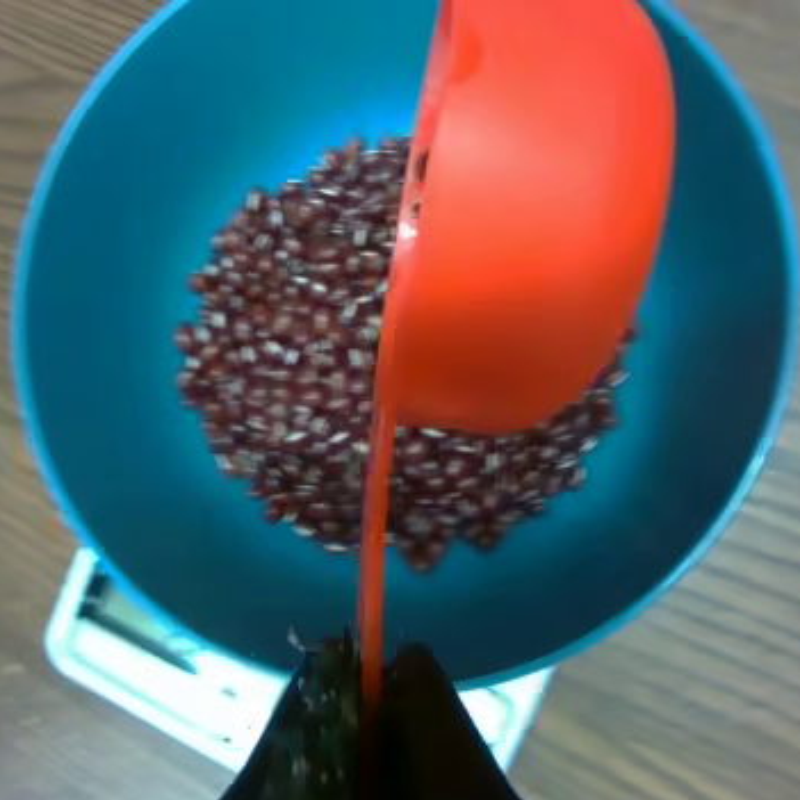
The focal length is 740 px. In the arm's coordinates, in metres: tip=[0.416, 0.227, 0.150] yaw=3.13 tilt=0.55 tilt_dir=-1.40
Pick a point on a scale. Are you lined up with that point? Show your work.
Scale: pixel (126, 652)
Where the gripper would land: (433, 583)
Error right in the picture ≈ -0.104 m
Error up in the picture ≈ -0.030 m
Picture right, in the arm's axes = (cos(yaw), sin(yaw)) = (cos(3.13), sin(3.13)) = (-1.000, 0.012)
Picture up, in the arm's axes = (-sin(yaw), cos(yaw)) = (-0.012, -1.000)
Move = error right * picture right + error up * picture up = -0.104 * (-1.000, 0.012) + (-0.030) * (-0.012, -1.000) = (0.104, 0.029) m
Target = tip + move = (0.416, 0.227) + (0.104, 0.029) = (0.520, 0.256) m
Length of the move = sqrt(0.104^2 + 0.029^2) = 0.108 m
Lined up (within 0.02 m)? 0.108 >= 0.02, so no
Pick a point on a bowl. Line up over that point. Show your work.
Bowl: pixel (247, 80)
Where the gripper would land: (433, 583)
Error right in the picture ≈ -0.048 m
Error up in the picture ≈ 0.129 m
Picture right, in the arm's axes = (cos(yaw), sin(yaw)) = (cos(3.13), sin(3.13)) = (-1.000, 0.012)
Picture up, in the arm's axes = (-sin(yaw), cos(yaw)) = (-0.012, -1.000)
Move = error right * picture right + error up * picture up = -0.048 * (-1.000, 0.012) + 0.129 * (-0.012, -1.000) = (0.046, -0.130) m
Target = tip + move = (0.416, 0.227) + (0.046, -0.130) = (0.462, 0.097) m
Length of the move = sqrt(0.046^2 + (-0.130)^2) = 0.138 m
Lined up before moving (within 0.02 m)? 0.138 >= 0.02, so no
